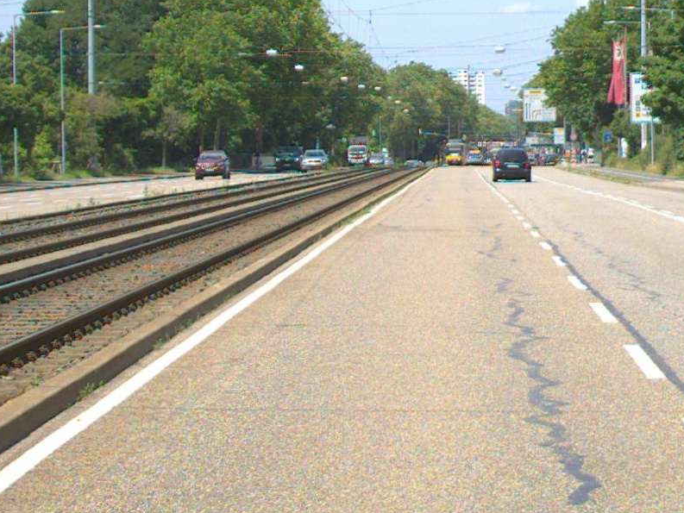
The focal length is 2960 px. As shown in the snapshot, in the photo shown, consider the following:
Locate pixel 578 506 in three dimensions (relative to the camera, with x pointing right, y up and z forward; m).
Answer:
(1.00, -1.05, 12.52)

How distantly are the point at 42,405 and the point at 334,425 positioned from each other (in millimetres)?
2413

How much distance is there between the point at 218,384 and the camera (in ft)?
60.8

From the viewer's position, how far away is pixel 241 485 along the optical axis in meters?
13.1

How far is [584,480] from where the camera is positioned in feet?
44.3

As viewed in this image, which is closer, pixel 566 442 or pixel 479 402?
pixel 566 442

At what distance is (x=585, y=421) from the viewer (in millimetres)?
16179

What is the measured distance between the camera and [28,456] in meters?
14.2

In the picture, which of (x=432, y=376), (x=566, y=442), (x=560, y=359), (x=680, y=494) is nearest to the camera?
(x=680, y=494)

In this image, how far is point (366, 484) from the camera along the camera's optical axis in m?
13.2

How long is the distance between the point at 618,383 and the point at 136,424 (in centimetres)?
429

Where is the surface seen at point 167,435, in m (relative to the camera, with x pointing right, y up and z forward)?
(-0.90, -0.92, 15.41)

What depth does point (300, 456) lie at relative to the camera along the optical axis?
14500 millimetres

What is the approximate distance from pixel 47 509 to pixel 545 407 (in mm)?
5310

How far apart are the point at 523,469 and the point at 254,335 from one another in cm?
927

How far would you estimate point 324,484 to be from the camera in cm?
1317

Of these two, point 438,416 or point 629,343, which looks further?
point 629,343

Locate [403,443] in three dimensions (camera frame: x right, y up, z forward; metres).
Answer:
(0.31, -0.94, 15.03)

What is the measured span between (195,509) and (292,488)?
986 mm

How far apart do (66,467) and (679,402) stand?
16.2 ft

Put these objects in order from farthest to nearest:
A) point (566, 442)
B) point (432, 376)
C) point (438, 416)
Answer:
point (432, 376) → point (438, 416) → point (566, 442)

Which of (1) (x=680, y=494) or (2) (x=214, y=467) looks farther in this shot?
(2) (x=214, y=467)

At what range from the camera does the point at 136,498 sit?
12644 mm
